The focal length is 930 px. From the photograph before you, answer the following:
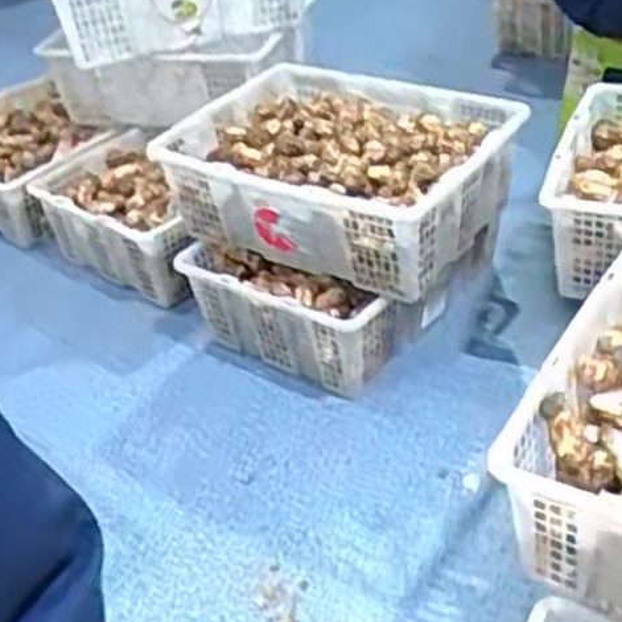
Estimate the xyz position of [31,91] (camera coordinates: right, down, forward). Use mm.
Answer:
(-521, -408, 1737)

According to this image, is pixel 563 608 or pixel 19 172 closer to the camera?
pixel 563 608

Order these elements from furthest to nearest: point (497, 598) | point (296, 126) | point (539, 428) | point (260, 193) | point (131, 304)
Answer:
point (131, 304), point (296, 126), point (260, 193), point (497, 598), point (539, 428)

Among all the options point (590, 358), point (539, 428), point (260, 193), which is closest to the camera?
point (539, 428)

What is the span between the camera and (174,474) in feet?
4.019

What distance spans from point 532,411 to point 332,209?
16.96 inches

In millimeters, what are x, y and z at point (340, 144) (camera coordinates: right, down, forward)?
(40, -227, 1258)

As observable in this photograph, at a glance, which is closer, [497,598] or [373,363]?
[497,598]

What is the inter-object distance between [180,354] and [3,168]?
1.688ft

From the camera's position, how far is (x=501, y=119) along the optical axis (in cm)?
125.1

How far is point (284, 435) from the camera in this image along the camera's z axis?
1.269 metres

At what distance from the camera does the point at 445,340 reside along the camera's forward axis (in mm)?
1376

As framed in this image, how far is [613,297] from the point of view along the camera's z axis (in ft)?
3.116

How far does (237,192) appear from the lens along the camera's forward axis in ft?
3.978

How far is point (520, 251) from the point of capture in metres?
1.554

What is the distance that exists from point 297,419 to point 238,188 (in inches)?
12.94

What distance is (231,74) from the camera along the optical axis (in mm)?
1471

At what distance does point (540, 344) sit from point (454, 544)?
0.357 metres

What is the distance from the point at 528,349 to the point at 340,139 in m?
0.399

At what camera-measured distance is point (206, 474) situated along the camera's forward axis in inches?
47.83

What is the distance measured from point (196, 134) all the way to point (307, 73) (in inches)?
7.41

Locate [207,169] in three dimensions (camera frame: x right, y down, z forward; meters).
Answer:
(-0.135, -0.186, 1.221)

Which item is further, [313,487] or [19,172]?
[19,172]
